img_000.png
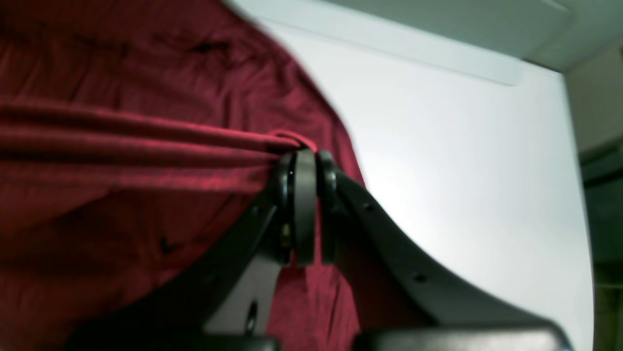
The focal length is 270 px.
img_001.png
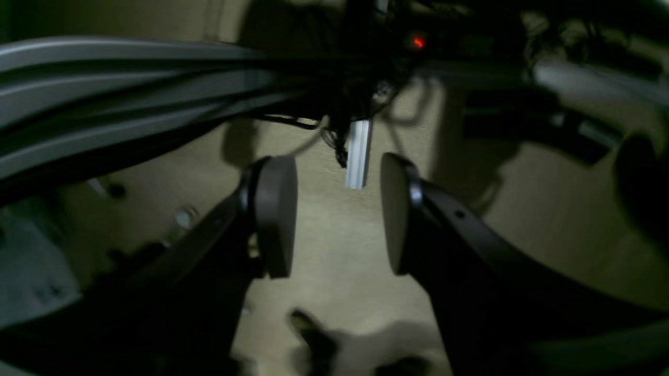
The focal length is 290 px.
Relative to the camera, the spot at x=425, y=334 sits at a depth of 25.7 cm.
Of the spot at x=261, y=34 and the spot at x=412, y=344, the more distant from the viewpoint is the spot at x=412, y=344.
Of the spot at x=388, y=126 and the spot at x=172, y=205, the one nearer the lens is the spot at x=388, y=126.
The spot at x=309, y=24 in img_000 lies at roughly 34.6 cm from the camera.
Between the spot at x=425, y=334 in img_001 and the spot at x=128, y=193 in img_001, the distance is 31.6 cm.
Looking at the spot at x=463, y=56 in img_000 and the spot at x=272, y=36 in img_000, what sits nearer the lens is the spot at x=272, y=36 in img_000.
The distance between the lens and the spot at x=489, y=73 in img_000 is 42.2 cm.
